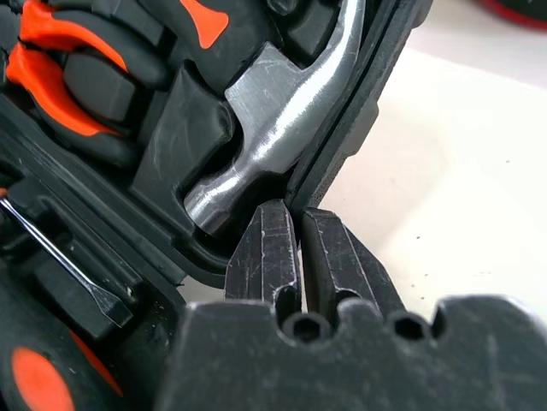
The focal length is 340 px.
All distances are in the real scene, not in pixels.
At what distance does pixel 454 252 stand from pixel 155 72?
0.125 metres

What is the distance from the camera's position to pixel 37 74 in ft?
0.383

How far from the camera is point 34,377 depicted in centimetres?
11.7

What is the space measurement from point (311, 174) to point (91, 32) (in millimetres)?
79

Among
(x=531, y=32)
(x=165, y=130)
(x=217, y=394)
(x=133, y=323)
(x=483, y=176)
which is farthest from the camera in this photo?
(x=531, y=32)

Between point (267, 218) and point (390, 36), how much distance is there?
0.171 ft

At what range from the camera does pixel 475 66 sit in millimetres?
192

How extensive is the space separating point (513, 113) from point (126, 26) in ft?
0.594

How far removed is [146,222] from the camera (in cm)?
10.5

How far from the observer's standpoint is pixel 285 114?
3.40 inches

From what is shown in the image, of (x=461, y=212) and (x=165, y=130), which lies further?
(x=461, y=212)

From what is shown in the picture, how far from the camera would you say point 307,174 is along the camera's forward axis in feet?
0.294

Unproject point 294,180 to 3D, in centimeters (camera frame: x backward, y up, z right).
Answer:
(-9.1, 0.6, 0.6)

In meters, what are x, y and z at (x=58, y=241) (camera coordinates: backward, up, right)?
(-0.114, -0.013, -0.072)

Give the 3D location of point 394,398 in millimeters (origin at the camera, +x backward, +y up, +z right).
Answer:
(-33, -19, 12)

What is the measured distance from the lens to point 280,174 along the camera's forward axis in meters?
0.094

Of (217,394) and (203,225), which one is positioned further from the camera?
(203,225)

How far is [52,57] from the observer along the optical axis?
12.9 cm

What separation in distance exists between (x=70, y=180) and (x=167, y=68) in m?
0.051

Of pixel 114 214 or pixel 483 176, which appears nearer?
pixel 114 214

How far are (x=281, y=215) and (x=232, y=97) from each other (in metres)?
0.033

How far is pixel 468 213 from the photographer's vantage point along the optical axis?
0.143 meters

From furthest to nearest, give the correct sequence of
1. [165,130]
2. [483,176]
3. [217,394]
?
[483,176], [165,130], [217,394]
